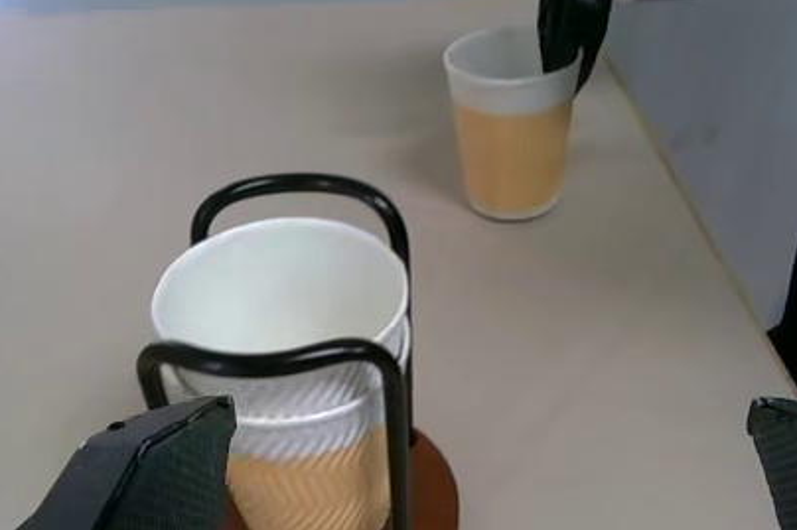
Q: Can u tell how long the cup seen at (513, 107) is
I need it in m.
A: Approximately 0.099 m.
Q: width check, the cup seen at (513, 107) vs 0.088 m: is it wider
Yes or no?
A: No.
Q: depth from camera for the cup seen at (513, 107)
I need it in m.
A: Approximately 0.368 m.
